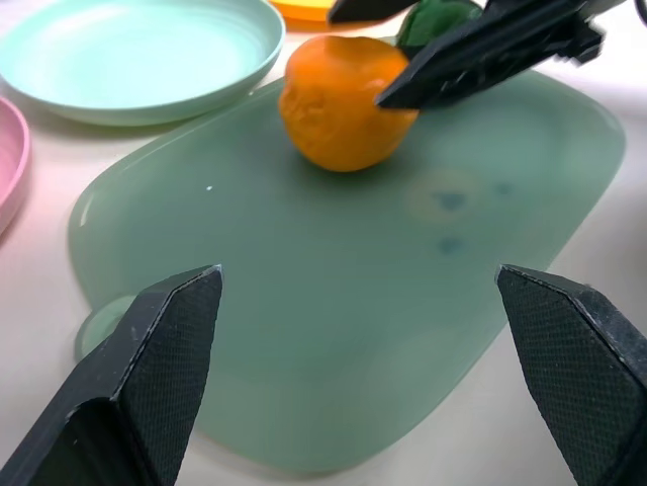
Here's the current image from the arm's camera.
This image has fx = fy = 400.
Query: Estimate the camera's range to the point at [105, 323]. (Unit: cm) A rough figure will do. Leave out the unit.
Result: 16
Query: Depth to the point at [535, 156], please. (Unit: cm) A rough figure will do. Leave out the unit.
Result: 23
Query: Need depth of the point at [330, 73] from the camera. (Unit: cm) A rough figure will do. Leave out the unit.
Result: 18
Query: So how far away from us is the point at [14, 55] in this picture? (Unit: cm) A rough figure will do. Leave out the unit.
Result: 28
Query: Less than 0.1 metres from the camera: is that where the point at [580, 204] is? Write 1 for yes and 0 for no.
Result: 0
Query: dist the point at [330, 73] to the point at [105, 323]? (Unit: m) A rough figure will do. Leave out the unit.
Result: 0.15
